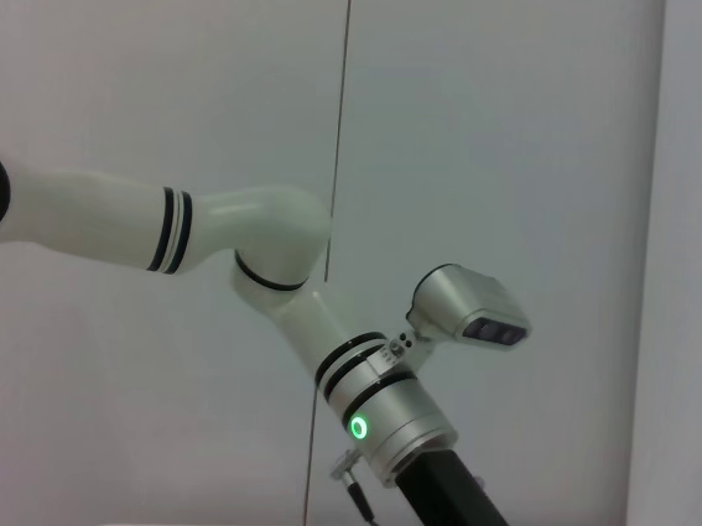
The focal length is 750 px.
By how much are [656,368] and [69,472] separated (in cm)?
59.3

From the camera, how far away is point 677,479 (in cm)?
70.7

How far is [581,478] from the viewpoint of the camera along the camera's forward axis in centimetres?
80.6

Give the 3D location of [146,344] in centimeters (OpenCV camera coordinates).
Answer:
(-20.3, 8.1, 74.9)

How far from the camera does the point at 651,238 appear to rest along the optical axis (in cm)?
78.8

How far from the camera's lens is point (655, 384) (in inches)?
29.85

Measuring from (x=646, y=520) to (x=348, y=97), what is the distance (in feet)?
1.70

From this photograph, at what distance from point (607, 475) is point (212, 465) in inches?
16.56

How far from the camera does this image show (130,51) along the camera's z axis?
2.386 ft

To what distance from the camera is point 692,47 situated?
75.2 centimetres

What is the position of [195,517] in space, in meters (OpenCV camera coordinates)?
(-0.157, 0.258, 0.761)

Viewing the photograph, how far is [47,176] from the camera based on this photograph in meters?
0.40

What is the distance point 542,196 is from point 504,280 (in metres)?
0.10

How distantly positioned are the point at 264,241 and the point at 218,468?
368 mm

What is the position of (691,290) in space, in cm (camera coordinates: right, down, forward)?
(32.6, 2.6, 71.8)

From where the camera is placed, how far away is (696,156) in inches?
28.82

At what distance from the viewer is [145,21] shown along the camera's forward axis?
2.388 ft

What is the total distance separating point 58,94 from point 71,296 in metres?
0.19
